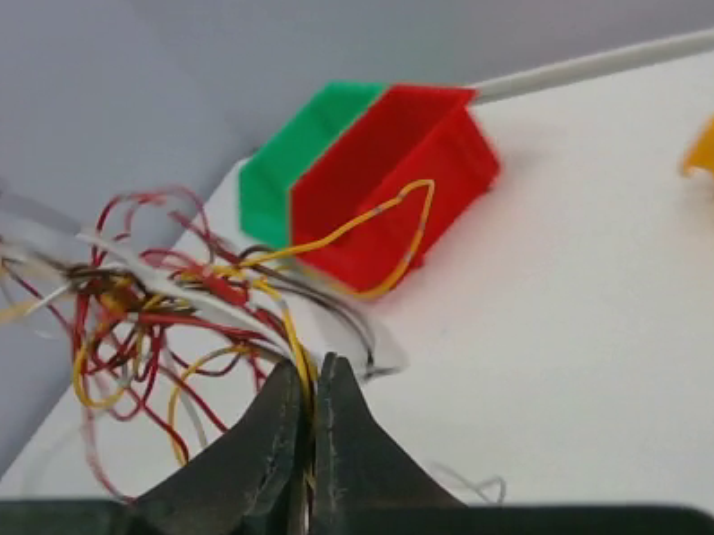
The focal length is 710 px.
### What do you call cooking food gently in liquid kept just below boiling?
simmering

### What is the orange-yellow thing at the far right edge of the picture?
It's a plastic-looking object that is only partly in view, so I can't tell exactly what it is.

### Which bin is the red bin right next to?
the green one

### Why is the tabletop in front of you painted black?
The tabletop isn't black; it's white.

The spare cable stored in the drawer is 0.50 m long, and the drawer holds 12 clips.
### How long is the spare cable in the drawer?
The spare cable is 0.50 m long.

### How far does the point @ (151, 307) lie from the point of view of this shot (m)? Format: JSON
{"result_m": 0.184}

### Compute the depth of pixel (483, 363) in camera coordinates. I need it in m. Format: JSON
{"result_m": 0.444}

